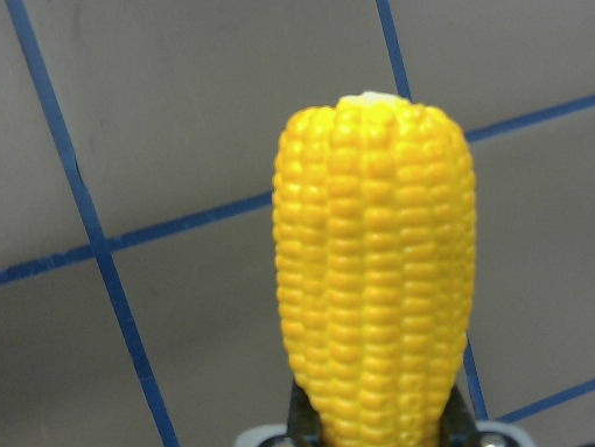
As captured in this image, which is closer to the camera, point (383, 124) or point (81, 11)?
point (383, 124)

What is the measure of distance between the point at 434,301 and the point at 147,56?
1.005 feet

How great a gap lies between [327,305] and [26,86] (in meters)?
0.310

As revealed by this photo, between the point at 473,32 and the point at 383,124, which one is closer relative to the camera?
the point at 383,124

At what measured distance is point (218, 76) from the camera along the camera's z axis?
374 mm

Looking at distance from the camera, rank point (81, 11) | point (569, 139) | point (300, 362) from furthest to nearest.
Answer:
point (569, 139), point (81, 11), point (300, 362)

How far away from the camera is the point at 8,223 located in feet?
1.182

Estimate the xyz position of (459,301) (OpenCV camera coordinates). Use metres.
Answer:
(0.037, 0.018, 0.122)

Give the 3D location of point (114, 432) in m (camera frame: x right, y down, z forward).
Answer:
(-0.127, 0.146, 0.392)

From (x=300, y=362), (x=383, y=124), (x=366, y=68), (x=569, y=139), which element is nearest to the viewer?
(x=383, y=124)

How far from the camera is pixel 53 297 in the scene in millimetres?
372

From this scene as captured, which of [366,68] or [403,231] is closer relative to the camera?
[403,231]

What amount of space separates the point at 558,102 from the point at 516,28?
70 mm

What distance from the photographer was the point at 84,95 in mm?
359

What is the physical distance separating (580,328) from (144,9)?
1.419 ft

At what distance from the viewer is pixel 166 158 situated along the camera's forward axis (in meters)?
0.374

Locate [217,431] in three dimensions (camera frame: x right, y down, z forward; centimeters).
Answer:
(-5.8, 15.3, 40.7)

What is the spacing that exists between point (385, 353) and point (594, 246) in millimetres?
411

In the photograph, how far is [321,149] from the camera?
0.373ft

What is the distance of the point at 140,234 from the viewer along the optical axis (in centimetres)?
37.8

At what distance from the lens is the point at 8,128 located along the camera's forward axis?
0.353 m

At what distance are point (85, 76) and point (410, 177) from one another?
1.009 ft

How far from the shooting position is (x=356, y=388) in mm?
122
